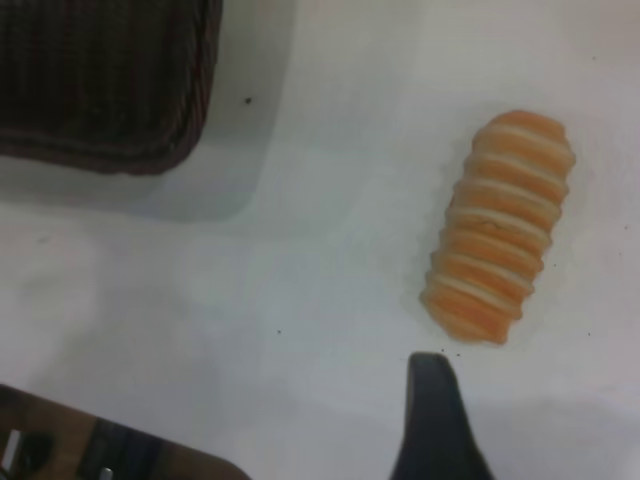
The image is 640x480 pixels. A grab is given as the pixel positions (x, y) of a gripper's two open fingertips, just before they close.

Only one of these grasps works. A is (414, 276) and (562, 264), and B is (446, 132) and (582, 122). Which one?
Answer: A

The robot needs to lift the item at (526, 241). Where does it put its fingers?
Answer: [[428, 208], [568, 250]]

